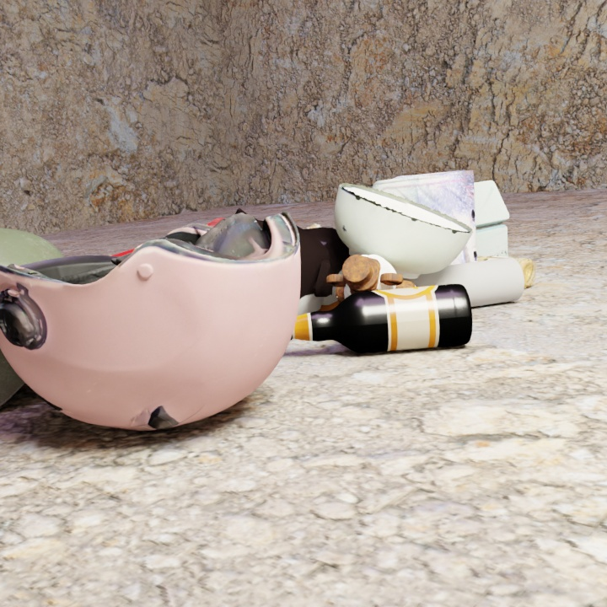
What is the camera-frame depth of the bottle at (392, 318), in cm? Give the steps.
Edges: (294, 328), (471, 315)
Physical size across the view: about 17.1 cm
Size in pixels = sqrt((471 - 294)^2 + (328 - 315)^2) = 177 px
Focal length: about 770 px
Depth = focal length * physical size / size in pixels = 770 * 17.1 / 177 = 74.4 cm
